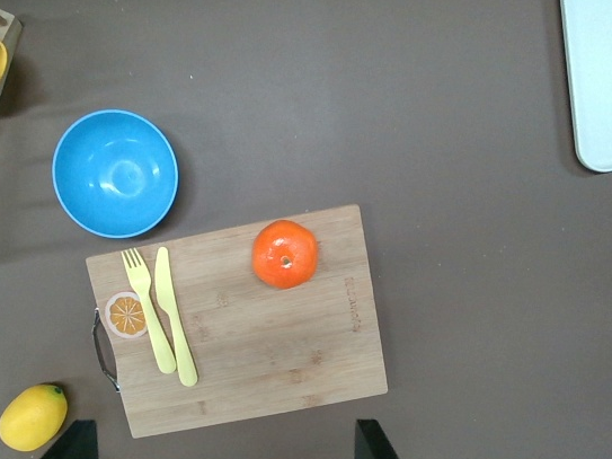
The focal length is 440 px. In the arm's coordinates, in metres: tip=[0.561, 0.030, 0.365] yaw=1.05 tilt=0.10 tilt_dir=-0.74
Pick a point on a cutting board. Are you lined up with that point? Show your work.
Cutting board: at (275, 350)
Where the gripper would land: (251, 268)
Error right in the picture ≈ 0.026 m
Error up in the picture ≈ -0.110 m
Picture right, in the arm's axes = (cos(yaw), sin(yaw)) = (cos(1.05), sin(1.05)) = (0.498, 0.867)
Picture up, in the arm's axes = (-sin(yaw), cos(yaw)) = (-0.867, 0.498)
Move = error right * picture right + error up * picture up = 0.026 * (0.498, 0.867) + (-0.110) * (-0.867, 0.498) = (0.108, -0.032) m
New position = tip + move = (0.561, 0.030) + (0.108, -0.032) = (0.669, -0.002) m
Length of the move = sqrt(0.108^2 + (-0.032)^2) = 0.113 m
Lined up (within 0.02 m)? 0.113 >= 0.02, so no
